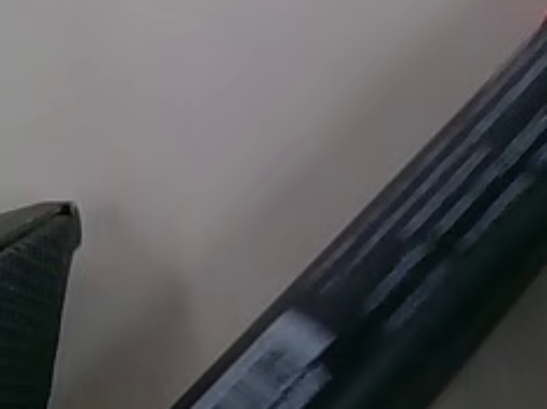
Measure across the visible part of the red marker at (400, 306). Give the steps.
Real size ≈ 1.7 cm
Edges: (333, 241), (462, 366)
Size in pixels = √((462 − 333)² + (366 − 241)²) = 180 px
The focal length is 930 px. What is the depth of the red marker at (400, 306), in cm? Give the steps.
Depth = focal length × real size ÷ size in pixels = 930 × 1.7 ÷ 180 = 8.8 cm
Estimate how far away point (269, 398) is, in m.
0.081
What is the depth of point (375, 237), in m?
0.089
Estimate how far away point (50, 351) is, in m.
0.086
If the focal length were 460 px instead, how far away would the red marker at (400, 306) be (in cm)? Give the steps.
Depth = focal length × real size ÷ size in pixels = 460 × 1.7 ÷ 180 = 4.3 cm
